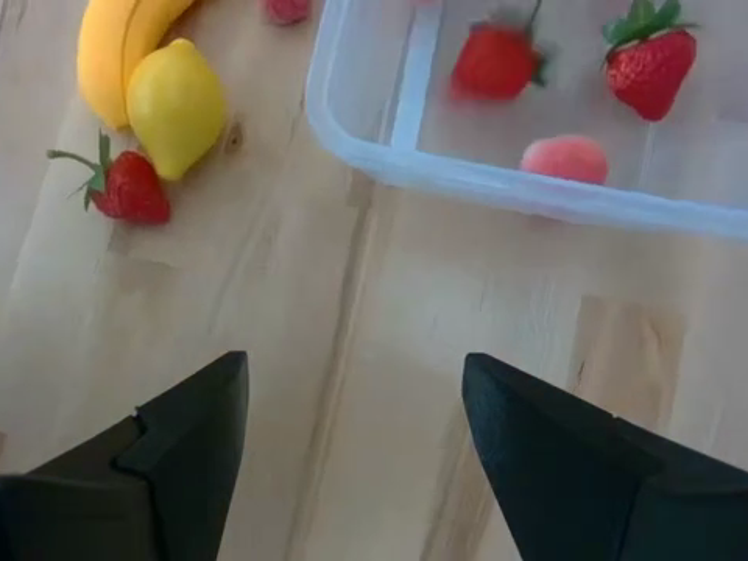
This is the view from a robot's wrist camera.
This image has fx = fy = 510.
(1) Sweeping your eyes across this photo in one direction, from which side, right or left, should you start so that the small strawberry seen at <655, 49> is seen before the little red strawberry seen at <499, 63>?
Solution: right
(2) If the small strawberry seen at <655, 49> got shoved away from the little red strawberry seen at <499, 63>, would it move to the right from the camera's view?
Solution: yes
